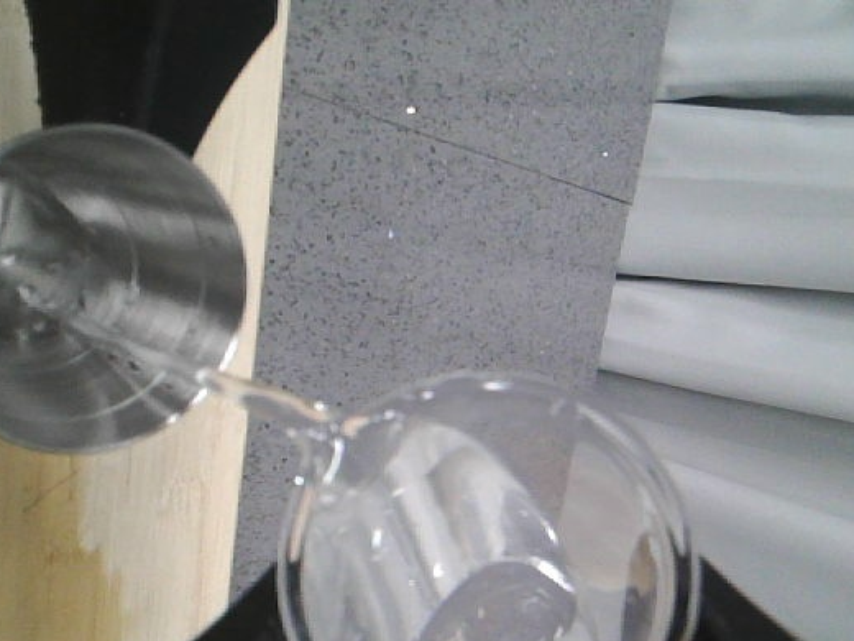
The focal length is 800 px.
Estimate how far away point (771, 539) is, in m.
0.507
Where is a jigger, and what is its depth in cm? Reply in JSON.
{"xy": [96, 225], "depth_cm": 13.2}
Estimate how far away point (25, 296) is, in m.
0.131
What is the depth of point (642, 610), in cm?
10.8
